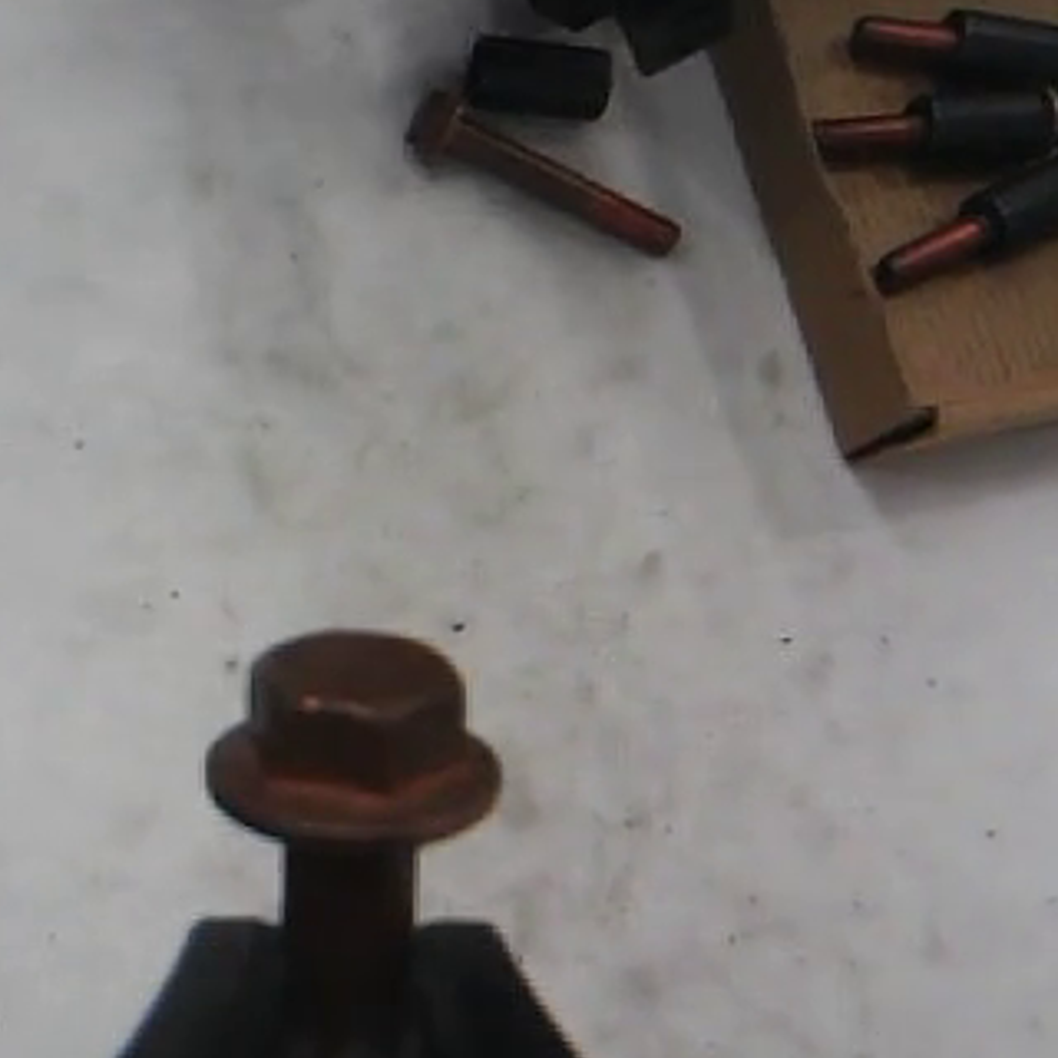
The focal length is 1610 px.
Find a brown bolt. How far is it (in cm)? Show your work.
Pixel: (451, 130)
Opposite edges: (418, 116), (676, 245)
Size in the image = √((676 - 418)² + (245 - 116)²) = 288 px
True size ≈ 7.3 cm
Distance from the camera = focal length · true size / size in the image = 1610 · 7.3 / 288 = 40.8 cm
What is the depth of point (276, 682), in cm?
10.8
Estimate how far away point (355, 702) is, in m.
0.104
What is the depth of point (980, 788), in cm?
40.1
